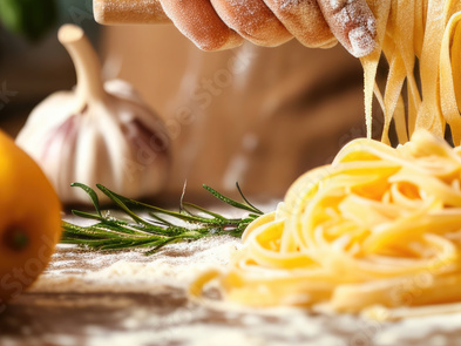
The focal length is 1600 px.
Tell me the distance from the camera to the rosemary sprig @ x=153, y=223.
75.9 centimetres, roughly.
